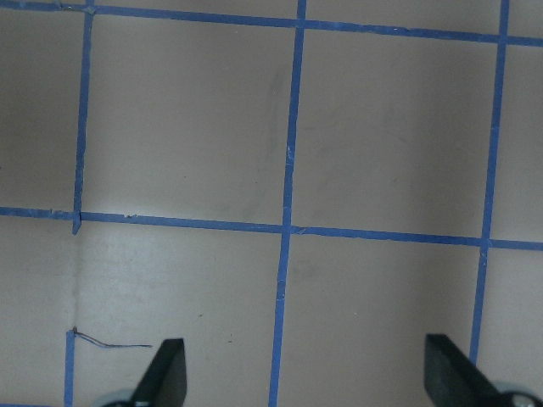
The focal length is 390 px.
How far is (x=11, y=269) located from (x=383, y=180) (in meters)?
0.452

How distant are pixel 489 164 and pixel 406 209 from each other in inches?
4.40

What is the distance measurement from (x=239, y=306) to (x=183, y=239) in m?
0.104

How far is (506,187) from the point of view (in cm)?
46.8

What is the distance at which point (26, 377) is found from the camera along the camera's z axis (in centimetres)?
47.3

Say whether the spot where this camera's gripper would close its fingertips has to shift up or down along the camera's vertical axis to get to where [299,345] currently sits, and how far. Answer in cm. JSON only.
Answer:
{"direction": "down", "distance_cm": 11.3}

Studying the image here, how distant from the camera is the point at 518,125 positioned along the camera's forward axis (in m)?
0.465

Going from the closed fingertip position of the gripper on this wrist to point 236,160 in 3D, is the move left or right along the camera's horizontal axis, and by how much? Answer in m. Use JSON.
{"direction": "left", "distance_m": 0.055}

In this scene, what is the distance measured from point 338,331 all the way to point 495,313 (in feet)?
0.631

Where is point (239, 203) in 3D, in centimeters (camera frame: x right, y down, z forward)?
(-4.0, -0.1, 46.5)

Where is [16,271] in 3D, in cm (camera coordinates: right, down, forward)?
(-30.4, 8.1, 46.6)

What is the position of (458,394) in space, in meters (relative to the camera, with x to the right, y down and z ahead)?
(0.056, 0.058, 0.118)

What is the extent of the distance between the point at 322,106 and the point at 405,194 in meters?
0.142

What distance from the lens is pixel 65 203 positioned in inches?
18.22

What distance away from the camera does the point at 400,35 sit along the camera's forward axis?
45.8 centimetres

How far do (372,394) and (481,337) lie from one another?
0.489ft

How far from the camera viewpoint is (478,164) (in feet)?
1.530

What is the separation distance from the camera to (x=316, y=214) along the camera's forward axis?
0.467 meters

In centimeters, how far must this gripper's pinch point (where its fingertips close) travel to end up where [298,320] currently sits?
32.4

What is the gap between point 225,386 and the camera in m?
0.476

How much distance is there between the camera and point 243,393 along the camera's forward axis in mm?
476

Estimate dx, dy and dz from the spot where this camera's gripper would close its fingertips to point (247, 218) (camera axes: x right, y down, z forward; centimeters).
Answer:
(-4.2, -4.0, 30.6)
